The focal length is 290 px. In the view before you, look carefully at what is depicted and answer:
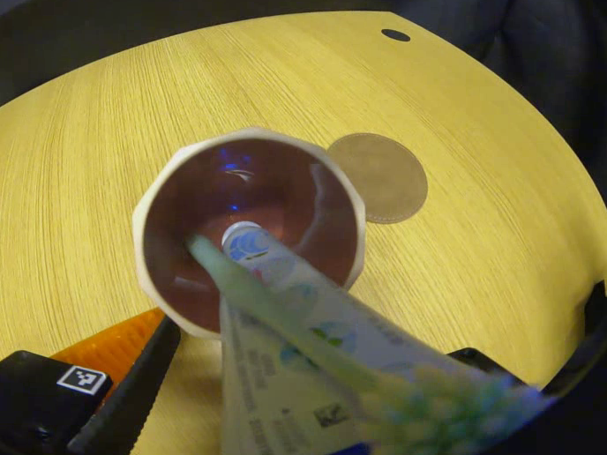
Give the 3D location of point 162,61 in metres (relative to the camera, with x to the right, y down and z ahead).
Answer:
(-0.177, -0.249, 0.276)

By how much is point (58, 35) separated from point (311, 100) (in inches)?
15.03

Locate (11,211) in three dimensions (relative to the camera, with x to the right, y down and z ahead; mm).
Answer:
(-291, -7, 169)

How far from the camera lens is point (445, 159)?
0.816 feet

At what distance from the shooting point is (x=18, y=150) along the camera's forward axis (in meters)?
0.199

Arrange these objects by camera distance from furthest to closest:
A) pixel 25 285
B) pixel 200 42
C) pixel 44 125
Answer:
pixel 200 42, pixel 44 125, pixel 25 285

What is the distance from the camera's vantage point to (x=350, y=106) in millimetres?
263

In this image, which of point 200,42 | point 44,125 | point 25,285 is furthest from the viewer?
point 200,42

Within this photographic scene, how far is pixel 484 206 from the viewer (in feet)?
0.759

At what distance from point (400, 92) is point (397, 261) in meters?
0.230

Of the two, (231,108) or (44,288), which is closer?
(44,288)

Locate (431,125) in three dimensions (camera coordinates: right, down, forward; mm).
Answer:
(145, -119, 267)

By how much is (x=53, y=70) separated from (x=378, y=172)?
1.567 feet

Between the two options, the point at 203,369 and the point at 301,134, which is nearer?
the point at 203,369

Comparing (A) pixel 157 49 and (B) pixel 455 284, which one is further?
(A) pixel 157 49

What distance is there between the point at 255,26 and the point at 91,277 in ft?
1.481

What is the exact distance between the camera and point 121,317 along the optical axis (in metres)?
0.158

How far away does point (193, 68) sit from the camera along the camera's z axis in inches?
10.71

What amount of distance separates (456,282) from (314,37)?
0.403m

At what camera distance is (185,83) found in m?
0.259

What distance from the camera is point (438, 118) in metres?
0.276

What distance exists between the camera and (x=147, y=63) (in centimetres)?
27.3

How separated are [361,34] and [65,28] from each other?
1.518 ft
